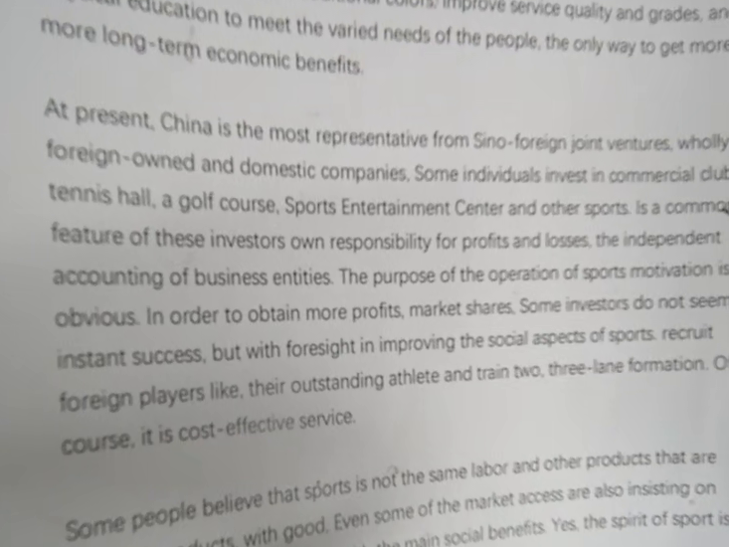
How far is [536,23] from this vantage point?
0.532ft

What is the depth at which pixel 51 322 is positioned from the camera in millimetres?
101

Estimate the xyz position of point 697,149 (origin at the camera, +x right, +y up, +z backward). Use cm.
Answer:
(8.0, 2.7, -17.7)

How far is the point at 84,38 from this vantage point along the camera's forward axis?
111mm

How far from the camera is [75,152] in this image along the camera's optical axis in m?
0.107

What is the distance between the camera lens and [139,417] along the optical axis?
0.350 feet

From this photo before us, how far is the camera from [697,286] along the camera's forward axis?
17.3cm

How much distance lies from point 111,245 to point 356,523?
67mm

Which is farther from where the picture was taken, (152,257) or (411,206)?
(411,206)

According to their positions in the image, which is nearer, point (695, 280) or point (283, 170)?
point (283, 170)

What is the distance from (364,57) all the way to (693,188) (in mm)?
90

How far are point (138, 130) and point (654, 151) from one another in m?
0.122

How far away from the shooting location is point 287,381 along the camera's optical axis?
0.123 metres

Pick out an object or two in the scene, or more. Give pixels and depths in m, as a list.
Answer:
- printed white sheet (375, 218): 0.138 m

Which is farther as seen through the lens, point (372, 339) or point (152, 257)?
point (372, 339)

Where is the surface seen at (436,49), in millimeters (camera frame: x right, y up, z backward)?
(14, 43, -149)

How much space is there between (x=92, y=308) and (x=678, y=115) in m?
0.144

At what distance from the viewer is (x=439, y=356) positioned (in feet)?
0.464
